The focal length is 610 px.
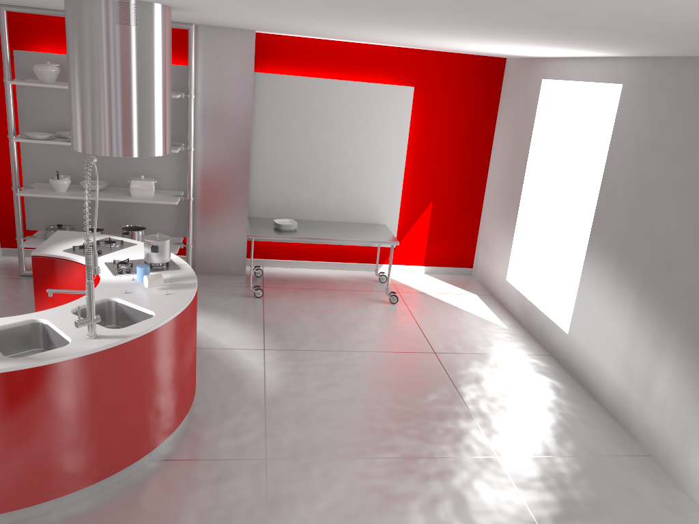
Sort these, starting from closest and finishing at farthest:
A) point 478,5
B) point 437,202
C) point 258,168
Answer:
point 478,5, point 258,168, point 437,202

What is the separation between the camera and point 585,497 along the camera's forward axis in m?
3.64

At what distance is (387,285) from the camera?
21.0 ft

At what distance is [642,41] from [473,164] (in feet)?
13.0

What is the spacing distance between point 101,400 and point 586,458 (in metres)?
3.06

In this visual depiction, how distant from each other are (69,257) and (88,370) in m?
1.53

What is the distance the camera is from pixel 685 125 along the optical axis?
155 inches

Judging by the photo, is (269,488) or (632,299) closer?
(269,488)

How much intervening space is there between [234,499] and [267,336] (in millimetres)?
2121

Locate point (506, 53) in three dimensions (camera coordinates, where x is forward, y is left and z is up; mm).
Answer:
(5835, -1517, 2010)

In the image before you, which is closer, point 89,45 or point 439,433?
point 89,45

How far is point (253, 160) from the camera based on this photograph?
6.50 m

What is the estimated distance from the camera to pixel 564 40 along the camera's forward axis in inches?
143

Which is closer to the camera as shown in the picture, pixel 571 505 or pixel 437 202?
pixel 571 505

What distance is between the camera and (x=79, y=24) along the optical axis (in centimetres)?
366

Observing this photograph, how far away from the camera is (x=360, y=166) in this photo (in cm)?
668

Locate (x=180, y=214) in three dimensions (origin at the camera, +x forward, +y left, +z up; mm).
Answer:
(6570, 1833, 515)

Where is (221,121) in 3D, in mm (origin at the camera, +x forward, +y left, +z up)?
(6257, 1323, 1457)

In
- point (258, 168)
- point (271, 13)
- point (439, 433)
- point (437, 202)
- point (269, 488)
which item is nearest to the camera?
point (269, 488)

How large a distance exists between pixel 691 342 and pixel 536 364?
1670 mm

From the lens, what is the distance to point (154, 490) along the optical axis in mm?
3360

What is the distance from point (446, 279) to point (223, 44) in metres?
3.65

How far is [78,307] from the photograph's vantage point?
3027mm
